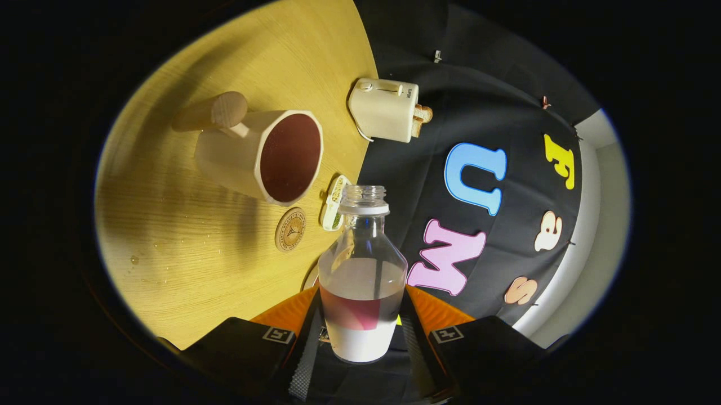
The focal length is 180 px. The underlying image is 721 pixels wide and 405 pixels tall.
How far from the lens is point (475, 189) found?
645 mm

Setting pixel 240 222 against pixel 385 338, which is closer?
pixel 385 338

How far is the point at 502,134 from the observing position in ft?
1.986

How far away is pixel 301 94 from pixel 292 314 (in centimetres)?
30.6

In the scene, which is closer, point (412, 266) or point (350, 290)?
point (350, 290)

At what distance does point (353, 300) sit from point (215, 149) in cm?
14.0

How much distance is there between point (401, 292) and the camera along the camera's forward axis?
10.8cm

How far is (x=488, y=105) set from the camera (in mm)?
605

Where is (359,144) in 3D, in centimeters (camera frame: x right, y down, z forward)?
(-2.0, -24.2, 56.6)

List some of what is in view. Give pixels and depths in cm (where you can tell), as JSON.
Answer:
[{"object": "round coaster", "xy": [290, 229], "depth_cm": 28.1}, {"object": "wooden desk", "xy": [186, 264]}, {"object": "toaster", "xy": [386, 109], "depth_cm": 35.0}, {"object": "small green-filled dish", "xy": [335, 202]}, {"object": "bottle", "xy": [362, 275], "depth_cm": 9.7}, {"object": "cup", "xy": [265, 154]}]

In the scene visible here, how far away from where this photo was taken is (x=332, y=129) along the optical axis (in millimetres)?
363

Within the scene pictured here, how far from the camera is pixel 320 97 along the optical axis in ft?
0.875

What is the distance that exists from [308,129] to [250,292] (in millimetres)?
250

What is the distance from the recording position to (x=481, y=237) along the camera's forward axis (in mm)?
644

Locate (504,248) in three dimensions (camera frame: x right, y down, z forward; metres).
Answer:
(0.612, 0.194, 0.625)

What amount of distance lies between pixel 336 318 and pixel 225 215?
6.46 inches

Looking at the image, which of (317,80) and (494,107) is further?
(494,107)

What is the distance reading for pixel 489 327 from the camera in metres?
0.058
